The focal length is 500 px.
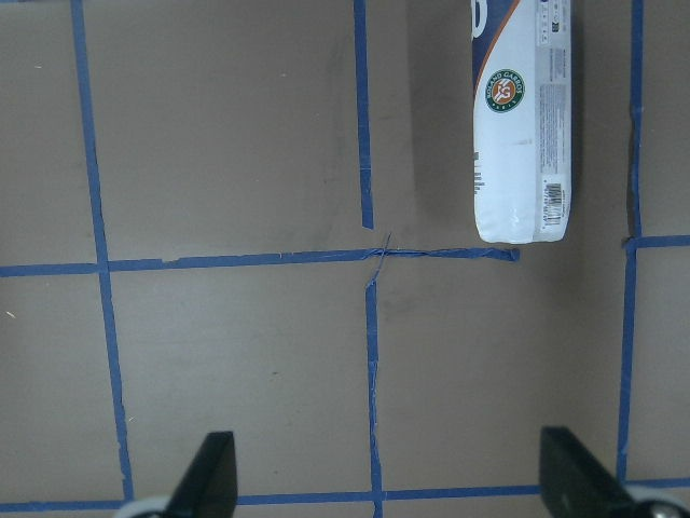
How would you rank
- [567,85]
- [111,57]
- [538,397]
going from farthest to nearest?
[538,397]
[111,57]
[567,85]

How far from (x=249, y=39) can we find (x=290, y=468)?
398 mm

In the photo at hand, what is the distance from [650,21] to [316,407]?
0.453 metres

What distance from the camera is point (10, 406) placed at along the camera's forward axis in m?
0.481

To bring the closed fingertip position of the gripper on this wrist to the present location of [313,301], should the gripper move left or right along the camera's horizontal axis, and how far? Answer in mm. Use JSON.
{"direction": "left", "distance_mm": 43}

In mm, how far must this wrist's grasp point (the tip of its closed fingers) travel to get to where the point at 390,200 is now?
311

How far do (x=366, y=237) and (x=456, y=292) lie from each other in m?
0.098

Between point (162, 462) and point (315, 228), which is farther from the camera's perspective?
point (162, 462)

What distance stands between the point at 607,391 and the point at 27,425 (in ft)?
1.835

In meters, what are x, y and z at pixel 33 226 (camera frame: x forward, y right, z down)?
(0.455, -0.285, -0.032)

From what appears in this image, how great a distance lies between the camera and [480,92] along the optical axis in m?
0.385

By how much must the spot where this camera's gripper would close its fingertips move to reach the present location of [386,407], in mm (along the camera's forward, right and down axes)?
(318, 26, 82)

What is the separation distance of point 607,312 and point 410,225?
0.201 metres

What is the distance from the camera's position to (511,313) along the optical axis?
1.522 feet

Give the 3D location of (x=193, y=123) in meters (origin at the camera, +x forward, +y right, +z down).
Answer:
(0.440, -0.135, -0.121)

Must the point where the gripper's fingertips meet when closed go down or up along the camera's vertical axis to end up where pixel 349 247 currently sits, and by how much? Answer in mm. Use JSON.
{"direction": "up", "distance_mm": 70}

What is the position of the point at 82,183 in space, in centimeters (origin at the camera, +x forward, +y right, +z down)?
(44.8, -23.7, -6.9)

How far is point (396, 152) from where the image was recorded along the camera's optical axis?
1.453 feet

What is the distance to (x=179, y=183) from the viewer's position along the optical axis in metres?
0.448

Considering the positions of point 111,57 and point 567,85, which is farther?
point 111,57

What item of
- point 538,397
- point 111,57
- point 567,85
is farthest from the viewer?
point 538,397

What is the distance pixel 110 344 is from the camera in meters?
0.471

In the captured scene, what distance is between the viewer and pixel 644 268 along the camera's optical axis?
1.496 ft

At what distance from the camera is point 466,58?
0.432 m

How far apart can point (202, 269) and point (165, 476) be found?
21.1cm

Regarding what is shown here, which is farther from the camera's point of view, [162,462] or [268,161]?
[162,462]

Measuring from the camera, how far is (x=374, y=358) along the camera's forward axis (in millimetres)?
471
